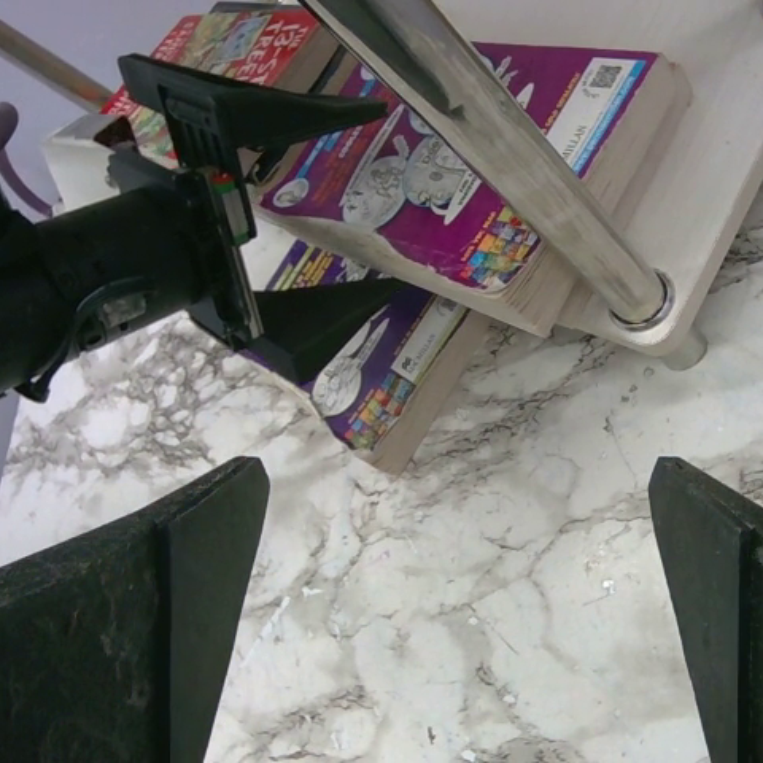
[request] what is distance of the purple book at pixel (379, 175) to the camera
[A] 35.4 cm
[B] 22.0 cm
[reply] A
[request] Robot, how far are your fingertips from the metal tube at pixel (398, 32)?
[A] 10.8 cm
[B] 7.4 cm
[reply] A
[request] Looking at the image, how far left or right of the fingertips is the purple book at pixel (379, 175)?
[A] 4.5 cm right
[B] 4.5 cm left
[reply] B
